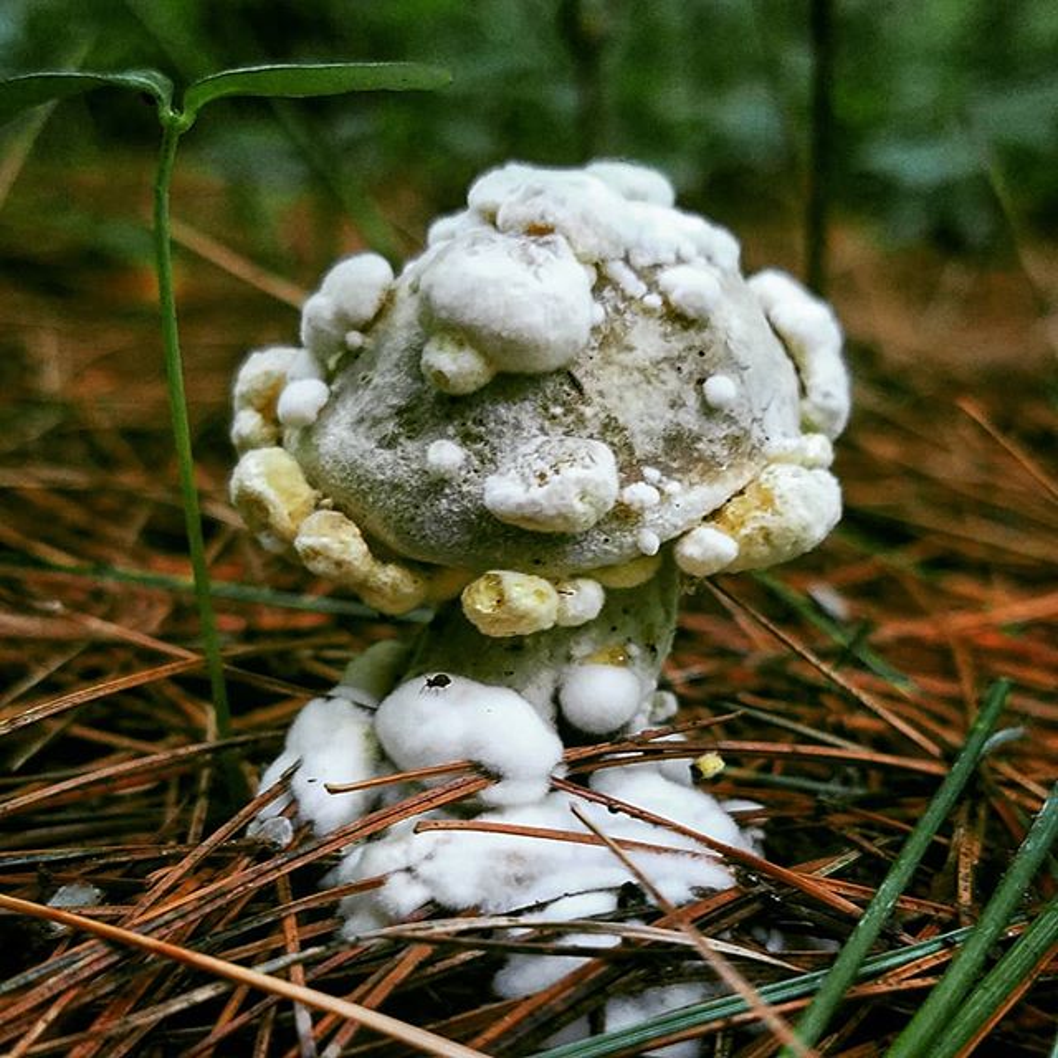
the mushroom base near (x=524, y=762) width (real) (m): 0.05
object width the mushroom cap near (x=544, y=381) (m): 0.06
